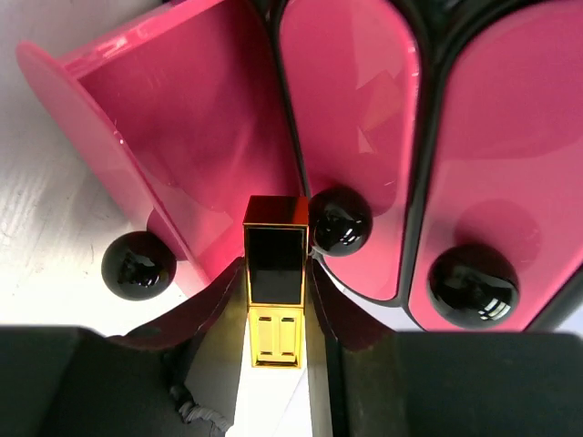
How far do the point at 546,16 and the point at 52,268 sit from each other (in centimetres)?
19.1

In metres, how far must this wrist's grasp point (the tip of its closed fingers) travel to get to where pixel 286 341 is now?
0.033

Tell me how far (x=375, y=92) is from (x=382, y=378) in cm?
9.4

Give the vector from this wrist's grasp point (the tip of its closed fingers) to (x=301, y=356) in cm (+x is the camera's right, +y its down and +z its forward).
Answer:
(1.0, 4.1, 0.4)

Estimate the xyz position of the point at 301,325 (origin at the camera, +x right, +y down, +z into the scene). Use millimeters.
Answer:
(4, 41, 145)

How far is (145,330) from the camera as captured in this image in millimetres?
74

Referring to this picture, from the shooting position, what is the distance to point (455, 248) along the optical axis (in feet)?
0.418

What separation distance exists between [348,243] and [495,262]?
54 mm

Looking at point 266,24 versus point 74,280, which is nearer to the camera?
point 266,24

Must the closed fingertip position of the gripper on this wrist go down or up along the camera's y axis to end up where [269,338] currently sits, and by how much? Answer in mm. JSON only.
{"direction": "down", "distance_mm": 31}

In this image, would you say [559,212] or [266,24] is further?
[266,24]

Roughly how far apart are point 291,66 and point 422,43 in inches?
1.88

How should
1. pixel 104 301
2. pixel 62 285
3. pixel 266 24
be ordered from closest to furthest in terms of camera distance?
pixel 266 24, pixel 62 285, pixel 104 301

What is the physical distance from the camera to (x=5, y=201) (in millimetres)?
133

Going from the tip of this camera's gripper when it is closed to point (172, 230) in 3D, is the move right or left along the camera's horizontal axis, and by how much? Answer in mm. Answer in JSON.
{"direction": "left", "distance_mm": 41}

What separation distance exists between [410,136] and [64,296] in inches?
6.64

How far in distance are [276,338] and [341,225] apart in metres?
0.054

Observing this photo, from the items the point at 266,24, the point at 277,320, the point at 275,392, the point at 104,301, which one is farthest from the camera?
the point at 275,392

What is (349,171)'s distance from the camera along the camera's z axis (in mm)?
144

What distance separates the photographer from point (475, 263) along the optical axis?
0.119 meters

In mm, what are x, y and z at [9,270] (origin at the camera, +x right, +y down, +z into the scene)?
(-116, 19, 144)

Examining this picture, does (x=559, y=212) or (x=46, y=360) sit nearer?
(x=46, y=360)

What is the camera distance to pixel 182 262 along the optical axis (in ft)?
0.535

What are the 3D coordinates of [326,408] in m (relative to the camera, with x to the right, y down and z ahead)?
(0.006, 0.034, 0.065)

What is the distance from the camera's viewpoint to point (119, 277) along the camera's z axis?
0.145 m

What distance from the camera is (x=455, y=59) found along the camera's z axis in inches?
3.47

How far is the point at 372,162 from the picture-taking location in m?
0.132
